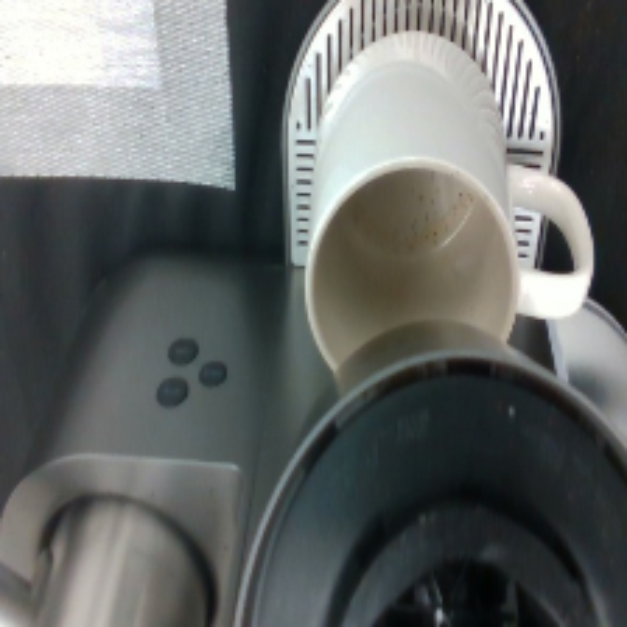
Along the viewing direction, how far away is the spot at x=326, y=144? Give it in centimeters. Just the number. 34.4
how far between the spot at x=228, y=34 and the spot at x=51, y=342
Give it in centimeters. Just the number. 20.8
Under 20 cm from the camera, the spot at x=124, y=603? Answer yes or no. No.
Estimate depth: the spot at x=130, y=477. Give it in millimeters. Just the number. 338
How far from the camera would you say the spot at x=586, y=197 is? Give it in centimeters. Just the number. 40.3
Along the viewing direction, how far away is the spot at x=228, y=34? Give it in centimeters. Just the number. 38.5
